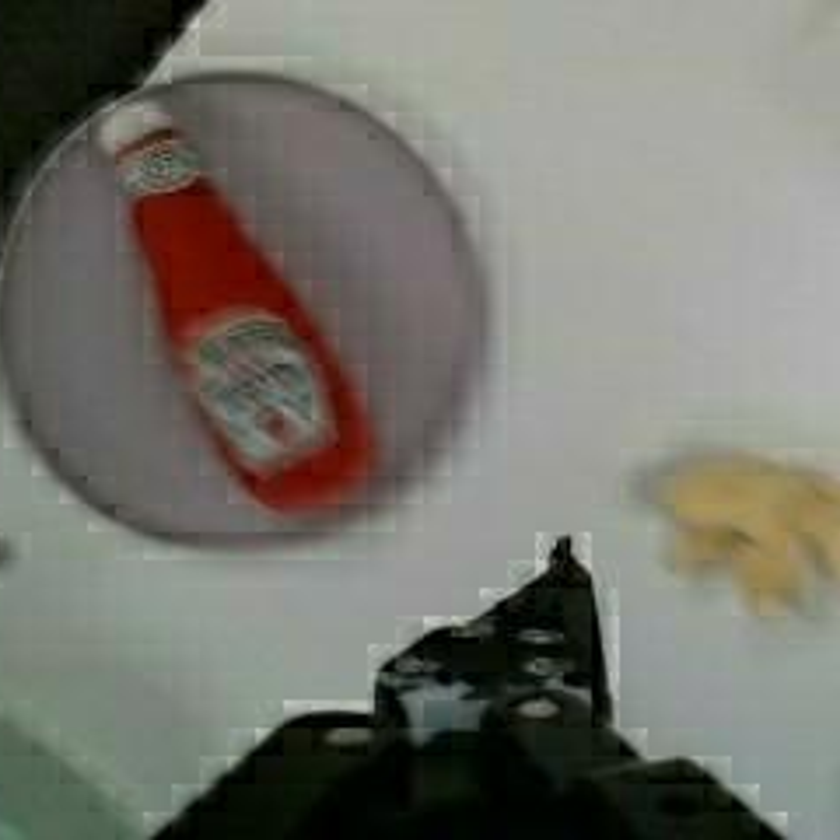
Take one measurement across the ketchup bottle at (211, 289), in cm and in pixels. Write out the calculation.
Physical size ≈ 21.3 cm
Edge pixels: (112, 115), (331, 498)
Size in pixels = √((331 - 112)² + (498 - 115)²) = 441 px
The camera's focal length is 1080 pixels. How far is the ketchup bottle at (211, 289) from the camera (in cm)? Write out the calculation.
Depth = focal length · physical size / size in pixels = 1080 · 21.3 / 441 = 52.2 cm
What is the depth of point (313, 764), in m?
0.097
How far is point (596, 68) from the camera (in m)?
0.555
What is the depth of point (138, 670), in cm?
53.1
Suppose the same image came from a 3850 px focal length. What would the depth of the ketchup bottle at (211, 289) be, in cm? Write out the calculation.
Depth = focal length · physical size / size in pixels = 3850 · 21.3 / 441 = 186.0 cm
